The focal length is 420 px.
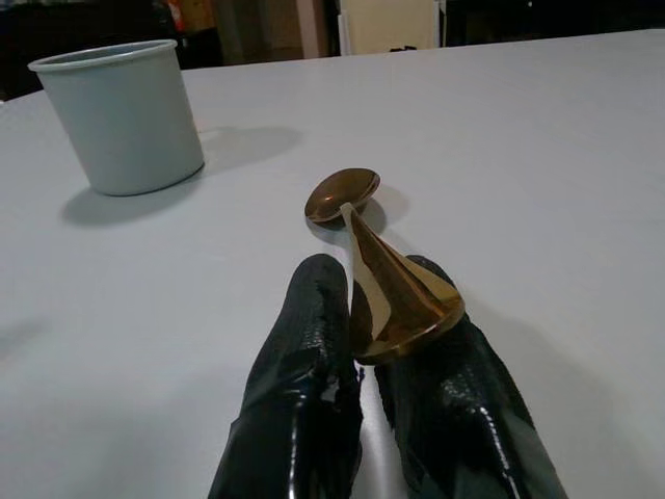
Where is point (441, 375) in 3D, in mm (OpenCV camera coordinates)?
(16, 19, 62)

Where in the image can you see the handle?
(396, 295)

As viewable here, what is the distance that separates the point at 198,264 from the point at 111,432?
80 mm

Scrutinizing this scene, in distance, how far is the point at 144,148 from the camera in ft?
0.81

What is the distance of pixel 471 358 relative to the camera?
6.4 centimetres

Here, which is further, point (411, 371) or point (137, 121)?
point (137, 121)

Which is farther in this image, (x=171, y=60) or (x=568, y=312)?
(x=171, y=60)

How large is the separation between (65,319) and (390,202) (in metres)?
0.15

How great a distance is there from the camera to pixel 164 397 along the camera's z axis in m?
0.12

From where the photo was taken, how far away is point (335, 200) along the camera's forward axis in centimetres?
19.9

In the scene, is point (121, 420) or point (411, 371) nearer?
point (411, 371)

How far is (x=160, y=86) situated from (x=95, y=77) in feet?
0.11

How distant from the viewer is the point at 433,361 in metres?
0.07

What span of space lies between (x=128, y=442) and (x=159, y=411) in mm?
11

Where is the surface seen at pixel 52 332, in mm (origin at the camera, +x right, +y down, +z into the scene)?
(-106, 33, 157)

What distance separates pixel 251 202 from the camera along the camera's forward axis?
232 mm

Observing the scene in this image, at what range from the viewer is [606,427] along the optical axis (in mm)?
102

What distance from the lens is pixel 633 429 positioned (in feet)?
0.33
